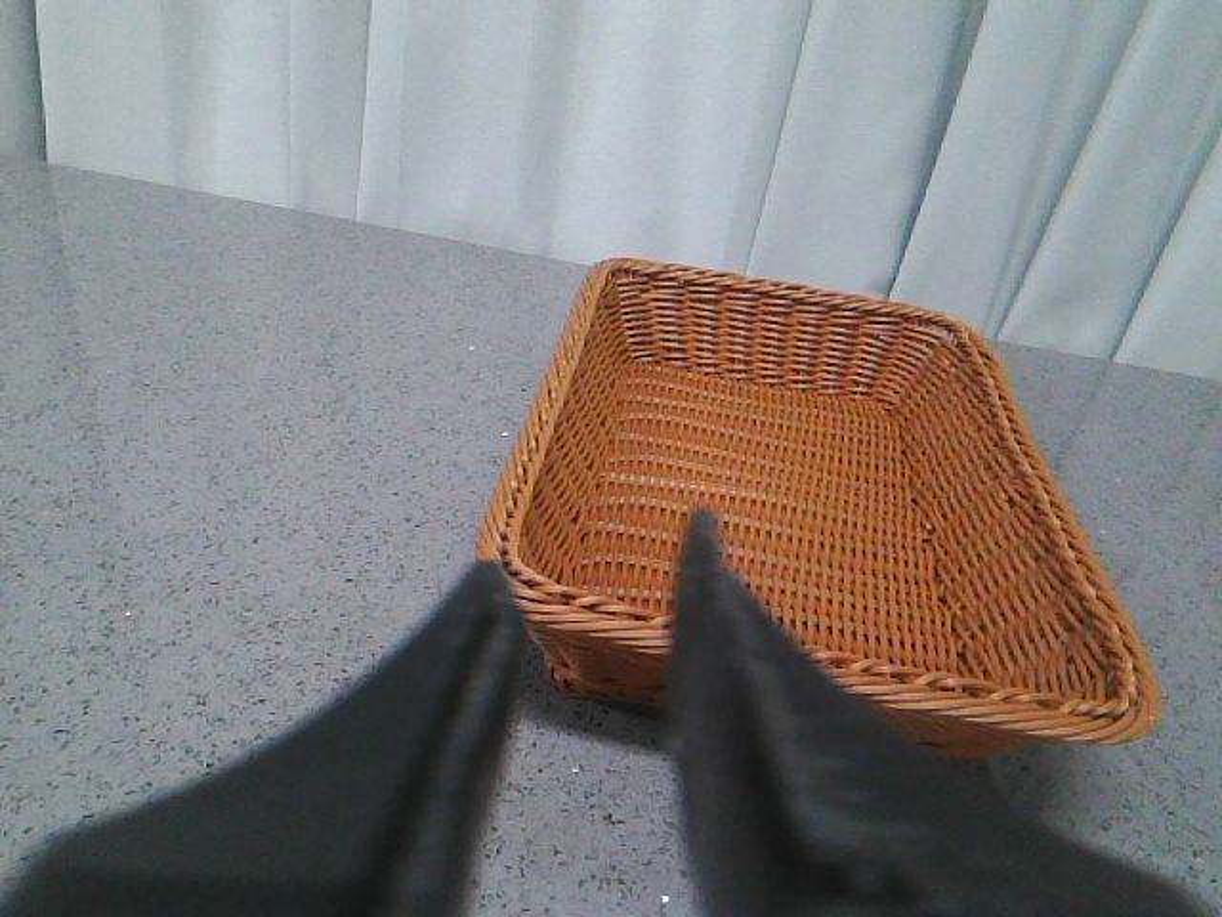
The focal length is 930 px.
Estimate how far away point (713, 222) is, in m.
0.730
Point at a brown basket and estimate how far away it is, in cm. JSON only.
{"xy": [854, 440], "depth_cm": 55.3}
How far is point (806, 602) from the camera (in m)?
0.421
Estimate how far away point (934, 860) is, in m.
0.063
